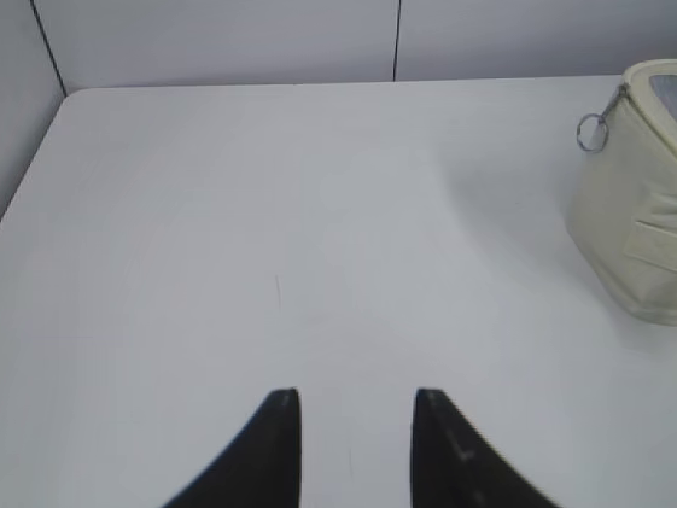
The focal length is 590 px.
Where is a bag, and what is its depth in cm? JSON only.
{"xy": [661, 205], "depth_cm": 38.9}
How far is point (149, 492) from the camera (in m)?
0.346
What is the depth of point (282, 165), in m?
0.563
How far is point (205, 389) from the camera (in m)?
0.394
